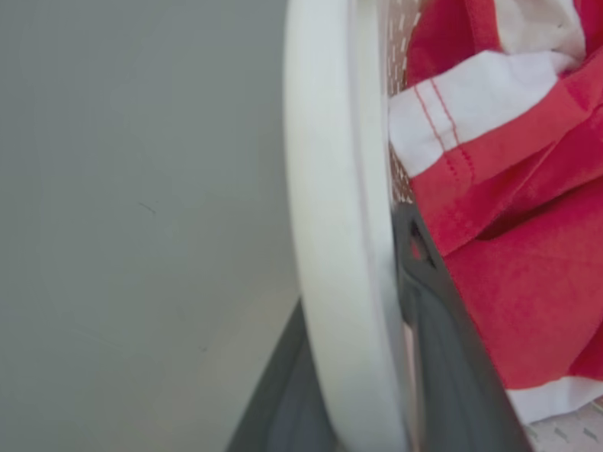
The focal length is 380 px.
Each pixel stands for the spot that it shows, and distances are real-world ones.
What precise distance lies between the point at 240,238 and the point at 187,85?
0.094m

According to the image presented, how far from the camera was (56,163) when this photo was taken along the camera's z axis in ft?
0.769

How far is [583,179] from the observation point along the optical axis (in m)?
0.102

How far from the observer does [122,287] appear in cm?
23.5

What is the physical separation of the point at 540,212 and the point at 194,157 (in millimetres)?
182

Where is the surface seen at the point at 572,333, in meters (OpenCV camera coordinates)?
(0.083, 0.034, 0.104)

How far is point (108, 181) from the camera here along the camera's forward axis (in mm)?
232

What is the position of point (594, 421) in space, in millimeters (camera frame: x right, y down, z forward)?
(118, 81, 137)

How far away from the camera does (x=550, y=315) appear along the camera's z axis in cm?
10.1

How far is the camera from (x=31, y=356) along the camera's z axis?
0.808 feet

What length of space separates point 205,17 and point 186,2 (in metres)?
0.015

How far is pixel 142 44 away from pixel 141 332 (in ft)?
0.548

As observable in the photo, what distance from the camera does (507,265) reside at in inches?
4.08

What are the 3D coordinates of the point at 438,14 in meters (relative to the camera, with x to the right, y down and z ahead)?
(0.047, -0.073, 0.117)

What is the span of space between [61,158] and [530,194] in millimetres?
247

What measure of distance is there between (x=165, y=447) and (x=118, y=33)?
242 millimetres

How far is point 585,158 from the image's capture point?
9.8 centimetres

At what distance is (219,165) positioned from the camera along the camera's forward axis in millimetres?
222
